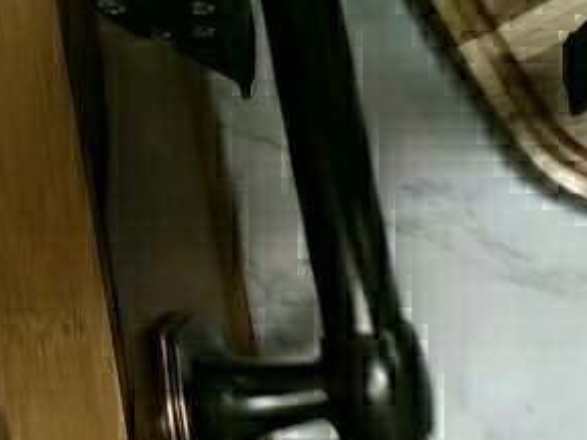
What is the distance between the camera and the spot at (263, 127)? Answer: 252 millimeters
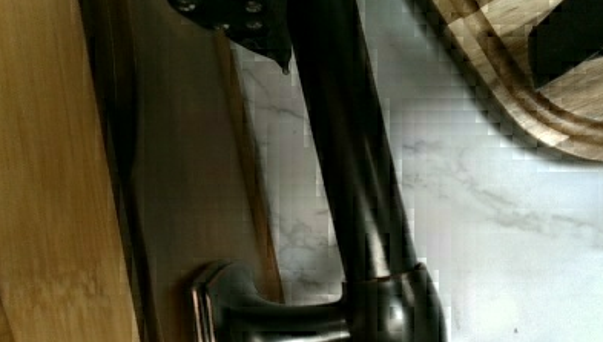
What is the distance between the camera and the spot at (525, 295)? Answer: 202 millimeters
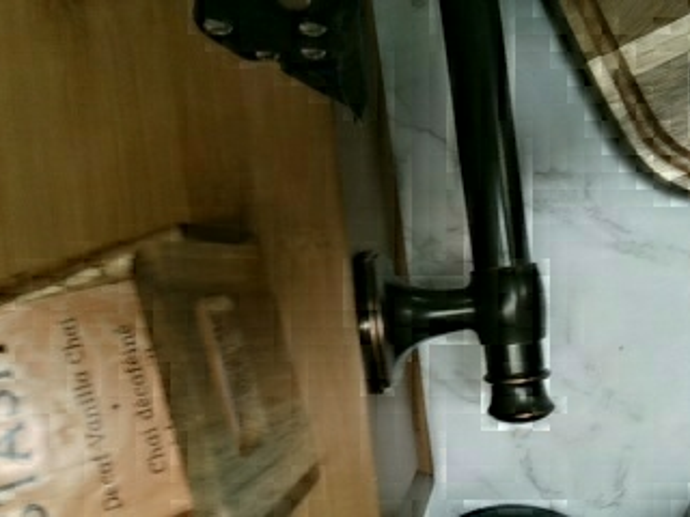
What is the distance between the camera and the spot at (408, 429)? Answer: 288 millimeters
